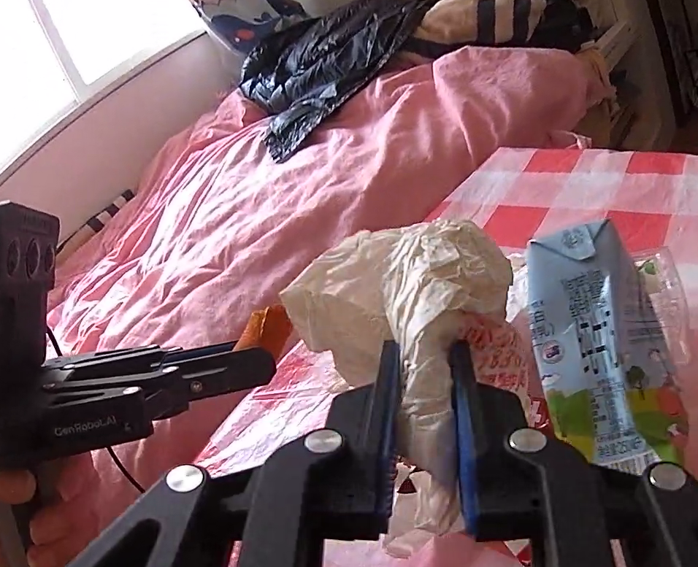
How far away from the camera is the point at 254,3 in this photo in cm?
129.6

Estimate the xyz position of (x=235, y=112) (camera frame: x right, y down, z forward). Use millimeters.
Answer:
(-353, -499, 1247)

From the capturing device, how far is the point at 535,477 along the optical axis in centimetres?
6.9

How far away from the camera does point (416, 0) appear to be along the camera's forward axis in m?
0.760

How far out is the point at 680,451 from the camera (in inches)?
5.25

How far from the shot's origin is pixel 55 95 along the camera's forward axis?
1236mm

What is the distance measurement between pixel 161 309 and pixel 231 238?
12.3cm

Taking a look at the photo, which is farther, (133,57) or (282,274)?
(133,57)

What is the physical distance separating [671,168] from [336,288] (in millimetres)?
338

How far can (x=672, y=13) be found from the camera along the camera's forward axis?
903 millimetres

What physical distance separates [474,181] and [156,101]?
136.0 cm

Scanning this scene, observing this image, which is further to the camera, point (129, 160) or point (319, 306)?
point (129, 160)

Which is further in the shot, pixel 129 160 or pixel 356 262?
pixel 129 160

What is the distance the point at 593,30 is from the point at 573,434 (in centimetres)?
98.5

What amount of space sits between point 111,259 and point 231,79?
2.812ft

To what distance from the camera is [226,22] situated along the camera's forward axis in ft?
4.093

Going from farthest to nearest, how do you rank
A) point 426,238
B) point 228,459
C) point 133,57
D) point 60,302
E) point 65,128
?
point 133,57 > point 65,128 > point 60,302 > point 228,459 > point 426,238

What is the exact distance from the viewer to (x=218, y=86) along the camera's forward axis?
1492 millimetres

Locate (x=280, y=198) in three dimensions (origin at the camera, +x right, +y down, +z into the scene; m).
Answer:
(-0.091, -0.108, 0.576)

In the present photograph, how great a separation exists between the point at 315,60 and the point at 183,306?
2.165 feet

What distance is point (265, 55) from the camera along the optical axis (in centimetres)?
123.1

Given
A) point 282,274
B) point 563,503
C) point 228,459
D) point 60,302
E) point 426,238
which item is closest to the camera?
point 563,503

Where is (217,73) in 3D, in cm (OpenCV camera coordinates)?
(-51.4, -75.5, 148.7)
